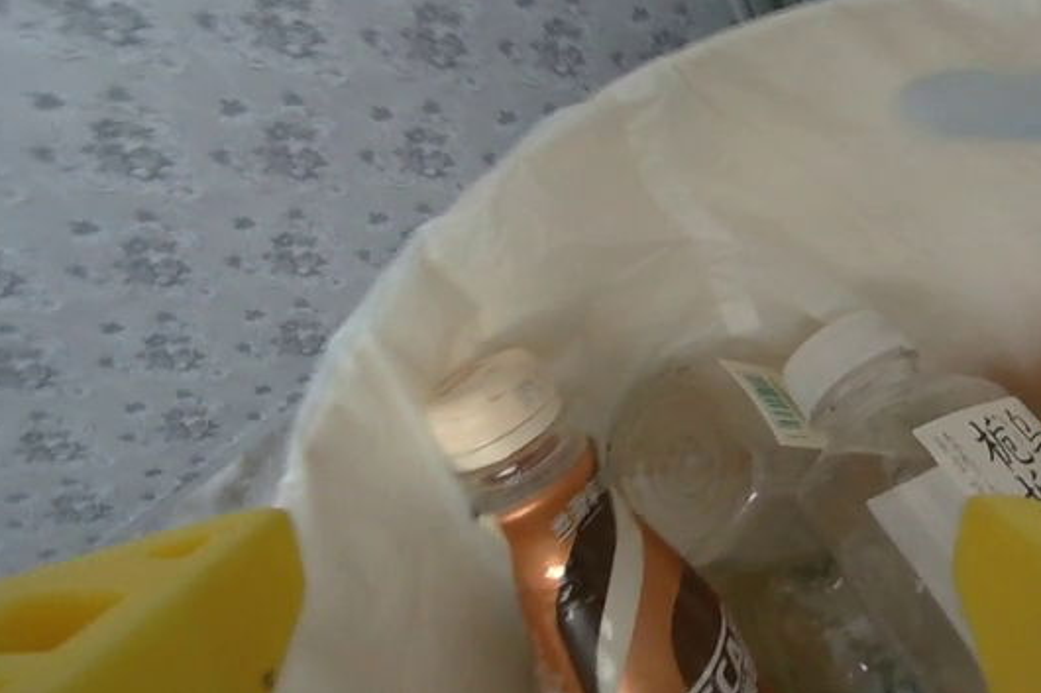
If the robot picked up the white cap @ [495, 403], it would carry it to the label by moving it to the right in the frame.
Shifting the white cap @ [495, 403] onto where the brown bottle @ [637, 640] is means going, along the camera's axes, 3.5 cm right, 5.9 cm down and 0.0 cm forward.
Vertical direction in the photo, the brown bottle to the label: up.
